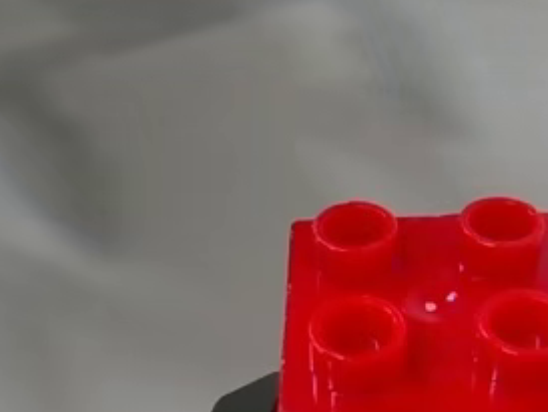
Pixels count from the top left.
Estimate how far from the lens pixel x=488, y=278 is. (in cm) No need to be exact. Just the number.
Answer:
8
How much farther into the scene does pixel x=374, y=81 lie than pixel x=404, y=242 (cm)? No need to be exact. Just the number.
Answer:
12
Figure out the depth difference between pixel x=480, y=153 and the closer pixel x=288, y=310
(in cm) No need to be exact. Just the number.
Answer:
10
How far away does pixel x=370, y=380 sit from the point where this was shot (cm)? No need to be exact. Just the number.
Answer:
7
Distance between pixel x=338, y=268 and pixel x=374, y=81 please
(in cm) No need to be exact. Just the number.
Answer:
13
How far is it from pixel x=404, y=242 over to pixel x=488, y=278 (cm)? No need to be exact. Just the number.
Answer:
1
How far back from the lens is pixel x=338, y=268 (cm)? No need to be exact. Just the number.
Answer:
8
